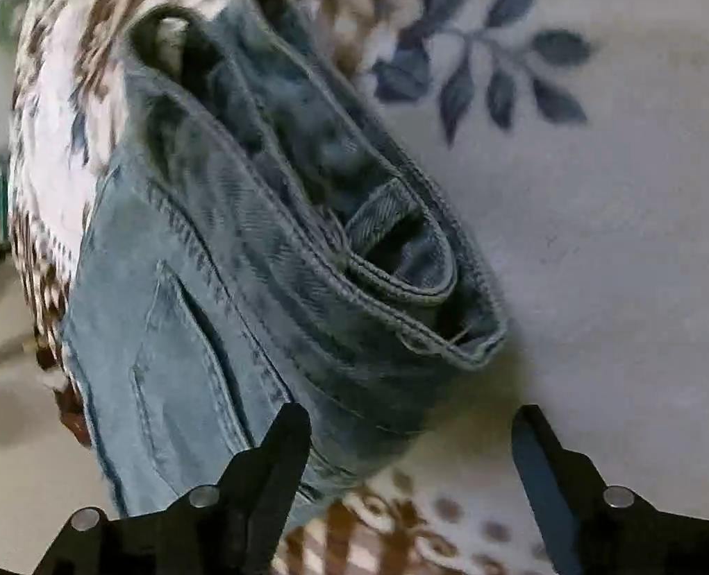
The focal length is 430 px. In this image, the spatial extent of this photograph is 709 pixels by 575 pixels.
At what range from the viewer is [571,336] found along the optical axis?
12.8cm

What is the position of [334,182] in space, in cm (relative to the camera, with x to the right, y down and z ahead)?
(-0.8, -4.1, 16.1)

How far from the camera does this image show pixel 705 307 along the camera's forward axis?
97 millimetres

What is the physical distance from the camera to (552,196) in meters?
0.122

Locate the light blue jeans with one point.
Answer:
[246, 276]

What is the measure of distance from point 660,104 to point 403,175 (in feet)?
0.297

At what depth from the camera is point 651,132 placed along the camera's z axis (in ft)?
0.320

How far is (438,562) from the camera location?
0.189 m

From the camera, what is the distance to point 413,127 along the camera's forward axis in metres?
0.146

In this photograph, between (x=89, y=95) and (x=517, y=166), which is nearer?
(x=517, y=166)

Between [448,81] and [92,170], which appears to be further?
[92,170]

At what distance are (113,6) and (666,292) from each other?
46.5 centimetres

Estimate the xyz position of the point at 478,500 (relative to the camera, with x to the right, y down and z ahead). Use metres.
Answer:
(0.052, 0.094, 0.165)

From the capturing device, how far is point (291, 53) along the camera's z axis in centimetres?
15.7

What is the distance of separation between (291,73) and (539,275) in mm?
126

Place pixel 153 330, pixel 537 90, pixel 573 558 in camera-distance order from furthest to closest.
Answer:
pixel 153 330 > pixel 537 90 > pixel 573 558

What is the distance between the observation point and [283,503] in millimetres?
85
